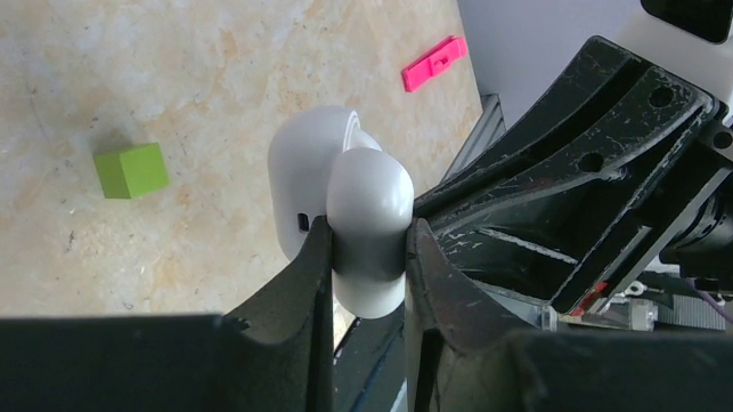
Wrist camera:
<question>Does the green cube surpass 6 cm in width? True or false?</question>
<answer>false</answer>
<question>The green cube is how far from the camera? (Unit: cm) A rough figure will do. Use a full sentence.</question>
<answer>In camera coordinates, the green cube has a depth of 26 cm.</answer>
